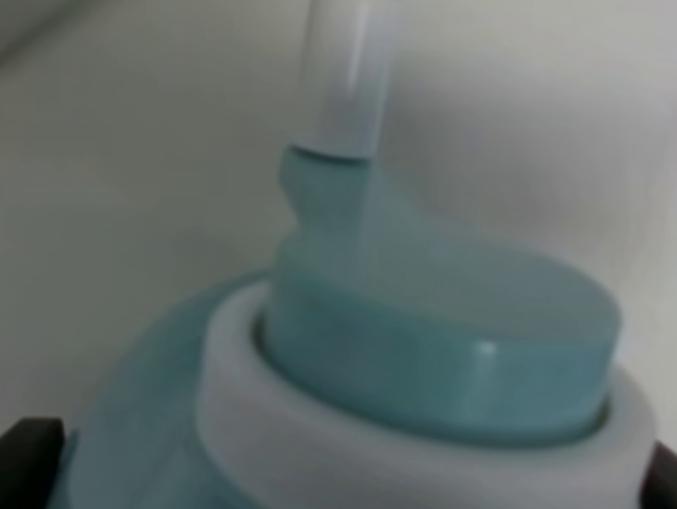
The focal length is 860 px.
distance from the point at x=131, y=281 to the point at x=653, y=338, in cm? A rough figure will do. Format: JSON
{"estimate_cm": 9}
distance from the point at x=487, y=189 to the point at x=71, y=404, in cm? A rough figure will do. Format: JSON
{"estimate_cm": 9}
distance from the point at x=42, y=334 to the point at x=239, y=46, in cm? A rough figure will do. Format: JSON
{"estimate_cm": 7}
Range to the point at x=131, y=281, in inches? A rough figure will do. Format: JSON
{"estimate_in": 6}
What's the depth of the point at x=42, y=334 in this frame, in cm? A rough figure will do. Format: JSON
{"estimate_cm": 16}
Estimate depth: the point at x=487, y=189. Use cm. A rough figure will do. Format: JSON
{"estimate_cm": 15}
